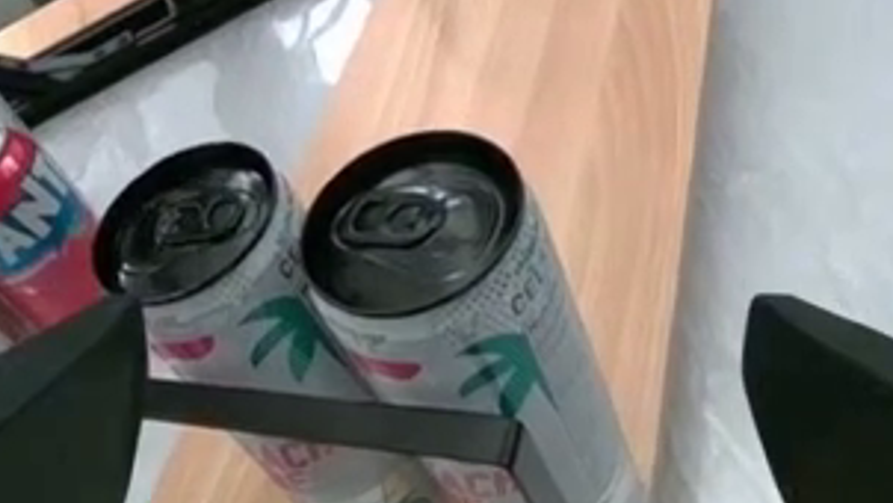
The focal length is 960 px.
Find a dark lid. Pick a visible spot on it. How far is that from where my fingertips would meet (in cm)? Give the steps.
Where the fingertips would meet: pixel (449, 349), depth ≈ 10.9 cm
Dark lid: pixel (412, 220), depth ≈ 22.0 cm
Ahead = object depth − fingertip depth = 22.0 − 10.9 = 11.1 cm
Right of the fingertips ≈ 0.2 cm
Down from the fingertips ≈ -1.1 cm
Distance = √(ahead² + right² + down²) = √(11.1² + 0.2² + (-1.1)²) = 11.2 cm
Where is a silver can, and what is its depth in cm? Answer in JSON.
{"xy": [439, 282], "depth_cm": 20.5}
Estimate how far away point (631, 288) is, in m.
0.37
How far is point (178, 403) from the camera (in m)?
0.23
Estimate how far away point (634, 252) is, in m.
0.38
